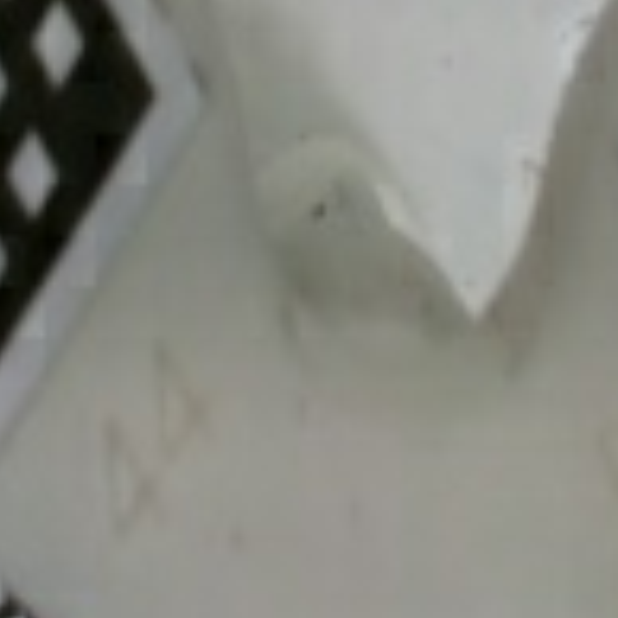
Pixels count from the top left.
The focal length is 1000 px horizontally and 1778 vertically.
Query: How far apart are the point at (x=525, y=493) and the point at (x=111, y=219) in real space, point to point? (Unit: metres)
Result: 0.030 m.
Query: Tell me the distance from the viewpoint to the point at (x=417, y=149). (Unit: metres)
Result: 0.180 m.
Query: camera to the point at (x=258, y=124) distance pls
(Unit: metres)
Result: 0.179 m.
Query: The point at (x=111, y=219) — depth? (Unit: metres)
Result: 0.064 m.
